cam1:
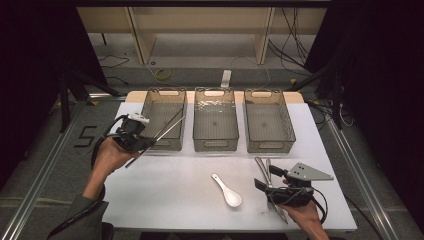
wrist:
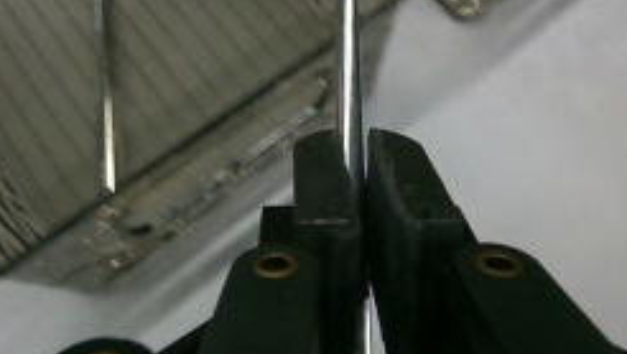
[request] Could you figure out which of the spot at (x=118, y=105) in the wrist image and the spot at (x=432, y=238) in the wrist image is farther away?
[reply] spot at (x=118, y=105) in the wrist image
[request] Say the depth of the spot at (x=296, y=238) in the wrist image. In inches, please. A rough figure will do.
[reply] 3
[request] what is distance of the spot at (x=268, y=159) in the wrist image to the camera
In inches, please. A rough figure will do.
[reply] 8
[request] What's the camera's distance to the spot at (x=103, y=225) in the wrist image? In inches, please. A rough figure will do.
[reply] 6
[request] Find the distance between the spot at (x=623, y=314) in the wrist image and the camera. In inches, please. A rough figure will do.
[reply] 9
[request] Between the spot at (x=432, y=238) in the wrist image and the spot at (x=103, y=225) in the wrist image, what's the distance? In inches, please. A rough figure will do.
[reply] 4
